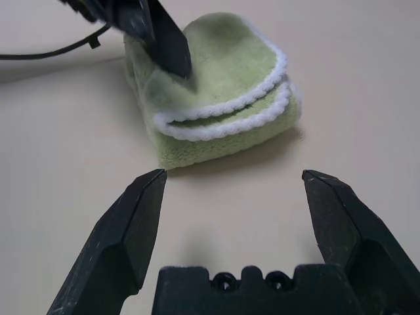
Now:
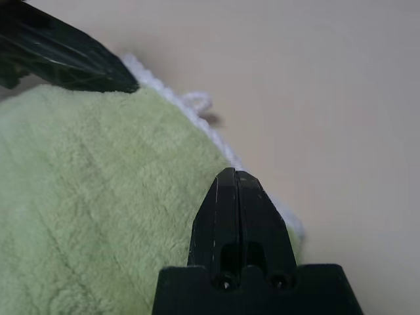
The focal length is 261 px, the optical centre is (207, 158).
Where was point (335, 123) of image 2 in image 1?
[344, 96]
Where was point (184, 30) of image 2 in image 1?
[265, 30]
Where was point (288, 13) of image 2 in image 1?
[342, 36]
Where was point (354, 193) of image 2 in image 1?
[339, 126]
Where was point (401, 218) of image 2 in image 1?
[361, 142]
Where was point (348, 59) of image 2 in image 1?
[372, 69]
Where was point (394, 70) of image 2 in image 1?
[403, 82]
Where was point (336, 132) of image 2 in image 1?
[342, 100]
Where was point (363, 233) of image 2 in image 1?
[335, 140]
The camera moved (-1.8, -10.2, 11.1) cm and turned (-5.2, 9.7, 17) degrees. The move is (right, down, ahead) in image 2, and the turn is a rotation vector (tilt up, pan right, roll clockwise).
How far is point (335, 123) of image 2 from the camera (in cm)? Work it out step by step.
Same point in image 1: (344, 96)
Lens distortion: small
Corrected for the turn = (344, 96) rotated by (5.2, -9.7, -17) degrees = (270, 45)
Shift in y = 45 - 123 = -78 px
Pixels from centre = 45 - 158 = -113 px
Depth = (focal length * move down - pixels from centre * move ahead) / shift = (261 * (-10.2) - (-113) * 11.1) / (-78) = (-2662.2 - (-1254.3)) / (-78) = -1407.9 / (-78) = 18.1 cm
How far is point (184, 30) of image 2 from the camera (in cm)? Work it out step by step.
Same point in image 1: (265, 30)
Lens distortion: small
Corrected for the turn = (265, 30) rotated by (5.2, -9.7, -17) degrees = (177, -4)
Shift in y = -4 - 30 = -34 px
Pixels from centre = -4 - 158 = -162 px
Depth = (focal length * move down - pixels from centre * move ahead) / shift = (261 * (-10.2) - (-162) * 11.1) / (-34) = (-2662.2 - (-1798.2)) / (-34) = -864 / (-34) = 25.4 cm
